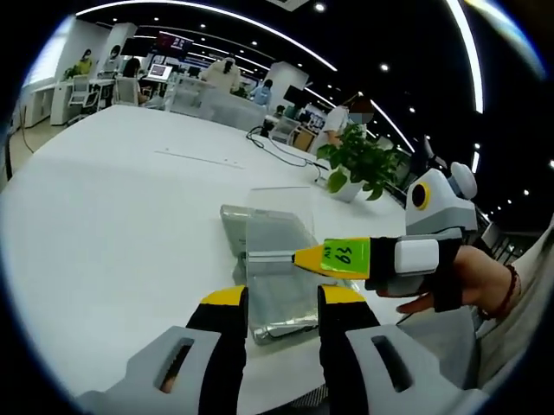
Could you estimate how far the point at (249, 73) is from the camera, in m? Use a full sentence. Seen from the camera, the point at (249, 73) lies at a depth of 4.88m.
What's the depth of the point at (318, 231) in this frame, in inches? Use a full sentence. The point at (318, 231) has a depth from the camera of 18in.
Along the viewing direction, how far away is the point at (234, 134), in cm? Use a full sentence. Along the camera's viewing axis, the point at (234, 134) is 90cm out.
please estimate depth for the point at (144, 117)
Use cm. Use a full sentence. In this image, the depth of the point at (144, 117) is roughly 60cm.
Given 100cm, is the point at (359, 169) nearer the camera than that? yes
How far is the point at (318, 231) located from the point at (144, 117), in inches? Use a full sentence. The point at (318, 231) and the point at (144, 117) are 35in apart.
